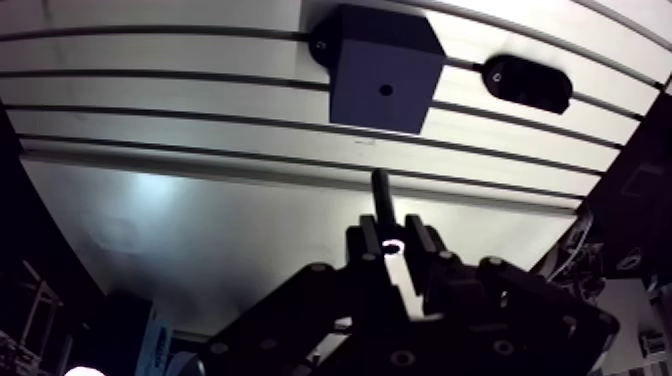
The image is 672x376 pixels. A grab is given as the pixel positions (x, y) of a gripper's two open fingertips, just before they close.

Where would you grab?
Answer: [[523, 109], [554, 55]]

